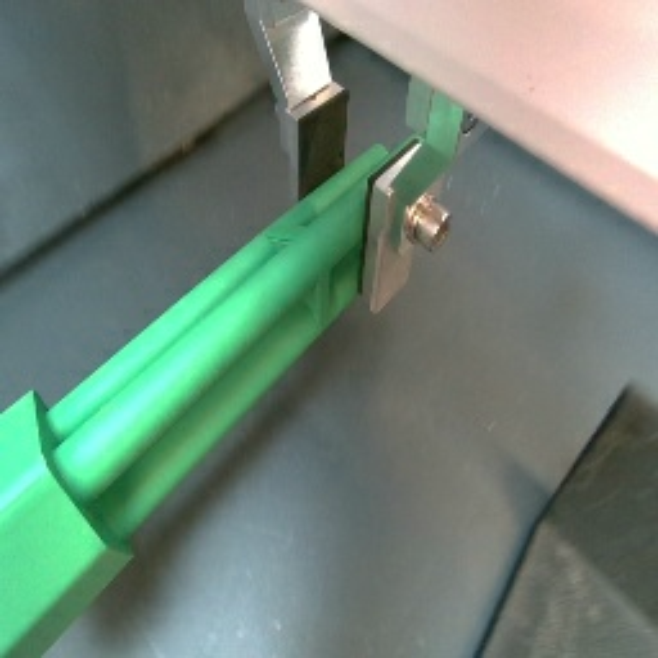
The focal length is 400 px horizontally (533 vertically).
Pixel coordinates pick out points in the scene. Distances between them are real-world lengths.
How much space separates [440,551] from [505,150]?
17.2 centimetres

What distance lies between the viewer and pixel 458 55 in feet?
0.217

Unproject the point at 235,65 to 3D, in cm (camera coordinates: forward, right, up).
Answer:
(22.4, -4.8, 11.2)

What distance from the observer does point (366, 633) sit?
0.394ft

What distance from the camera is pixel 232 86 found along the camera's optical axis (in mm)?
224

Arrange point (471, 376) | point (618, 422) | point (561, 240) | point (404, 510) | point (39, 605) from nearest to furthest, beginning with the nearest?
point (39, 605) → point (618, 422) → point (404, 510) → point (471, 376) → point (561, 240)

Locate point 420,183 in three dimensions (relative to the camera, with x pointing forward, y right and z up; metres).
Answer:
(0.117, 0.029, 0.032)

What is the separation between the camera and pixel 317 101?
0.134 metres

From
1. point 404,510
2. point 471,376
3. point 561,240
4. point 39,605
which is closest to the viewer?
point 39,605

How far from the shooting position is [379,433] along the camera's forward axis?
0.149 meters

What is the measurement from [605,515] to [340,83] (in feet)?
0.714

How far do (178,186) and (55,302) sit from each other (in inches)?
2.81

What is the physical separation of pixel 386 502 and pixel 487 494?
0.115ft

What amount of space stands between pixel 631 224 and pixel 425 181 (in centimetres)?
14.7

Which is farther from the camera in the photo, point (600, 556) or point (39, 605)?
point (600, 556)

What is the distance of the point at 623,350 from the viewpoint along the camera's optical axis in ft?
0.540

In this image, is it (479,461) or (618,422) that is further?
(479,461)

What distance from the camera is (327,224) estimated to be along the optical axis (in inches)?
4.86

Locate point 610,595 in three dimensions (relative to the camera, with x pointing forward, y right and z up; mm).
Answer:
(118, 86, -59)

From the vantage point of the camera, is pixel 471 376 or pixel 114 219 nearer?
pixel 471 376

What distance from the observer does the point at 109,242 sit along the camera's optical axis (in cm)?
19.0

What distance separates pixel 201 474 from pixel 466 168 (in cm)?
17.5

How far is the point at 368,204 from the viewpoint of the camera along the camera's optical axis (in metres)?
0.124
